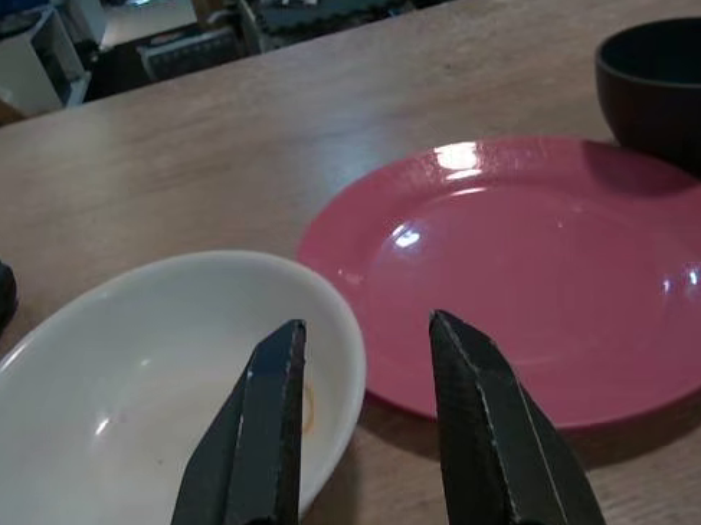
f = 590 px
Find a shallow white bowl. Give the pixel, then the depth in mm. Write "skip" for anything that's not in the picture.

<128, 420>, 249 millimetres

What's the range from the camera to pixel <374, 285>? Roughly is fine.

about 295 millimetres

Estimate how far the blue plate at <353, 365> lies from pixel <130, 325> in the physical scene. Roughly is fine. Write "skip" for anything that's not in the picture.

skip

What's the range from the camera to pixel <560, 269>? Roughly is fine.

about 284 millimetres

